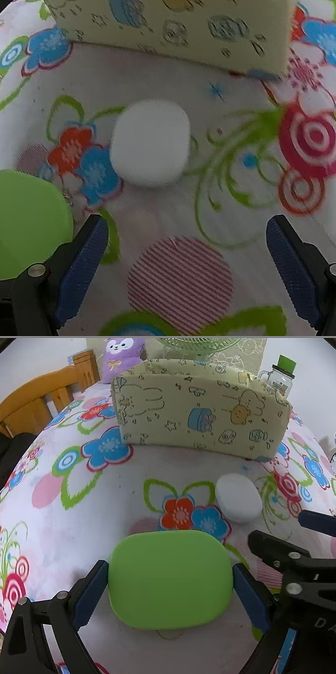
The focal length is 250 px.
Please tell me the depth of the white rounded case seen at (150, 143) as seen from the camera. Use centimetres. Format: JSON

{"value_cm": 14.4}

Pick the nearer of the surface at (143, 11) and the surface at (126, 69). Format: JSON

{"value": "surface at (143, 11)"}

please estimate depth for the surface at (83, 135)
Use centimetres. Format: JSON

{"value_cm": 17.5}

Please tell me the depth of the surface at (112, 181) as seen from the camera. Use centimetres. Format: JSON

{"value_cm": 15.8}

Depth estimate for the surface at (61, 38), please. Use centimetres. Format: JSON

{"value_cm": 22.4}

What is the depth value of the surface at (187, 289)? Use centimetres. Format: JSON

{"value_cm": 12.9}

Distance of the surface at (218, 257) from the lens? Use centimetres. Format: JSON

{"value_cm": 13.2}

